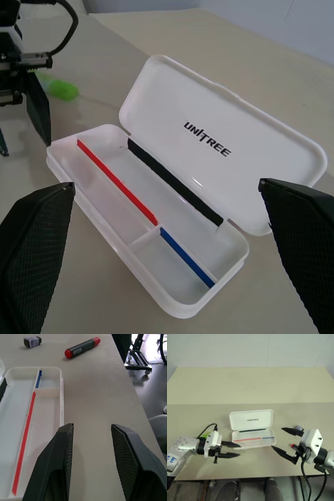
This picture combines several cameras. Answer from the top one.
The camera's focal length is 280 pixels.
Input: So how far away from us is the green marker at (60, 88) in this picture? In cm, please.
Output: Roughly 35.3 cm from the viewpoint.
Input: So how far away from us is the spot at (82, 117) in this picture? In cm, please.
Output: Roughly 34.9 cm from the viewpoint.
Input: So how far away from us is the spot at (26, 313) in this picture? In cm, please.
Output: Roughly 6.0 cm from the viewpoint.
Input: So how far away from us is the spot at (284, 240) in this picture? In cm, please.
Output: Roughly 8.8 cm from the viewpoint.
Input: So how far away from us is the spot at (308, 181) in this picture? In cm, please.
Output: Roughly 20.2 cm from the viewpoint.
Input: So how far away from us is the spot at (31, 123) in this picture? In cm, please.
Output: Roughly 30.7 cm from the viewpoint.
